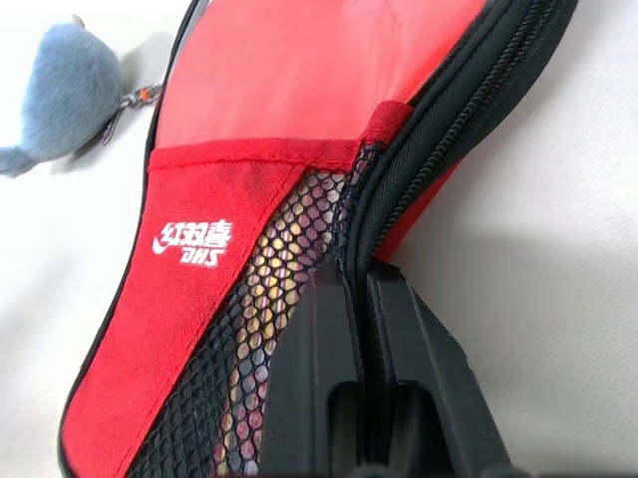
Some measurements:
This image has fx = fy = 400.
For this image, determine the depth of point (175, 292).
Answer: 0.128 meters
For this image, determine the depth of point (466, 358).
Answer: 0.065 meters
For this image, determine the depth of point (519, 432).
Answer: 0.088 meters
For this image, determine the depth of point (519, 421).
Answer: 0.089 meters
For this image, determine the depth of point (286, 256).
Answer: 0.104 meters
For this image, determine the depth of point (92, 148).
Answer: 0.278 meters
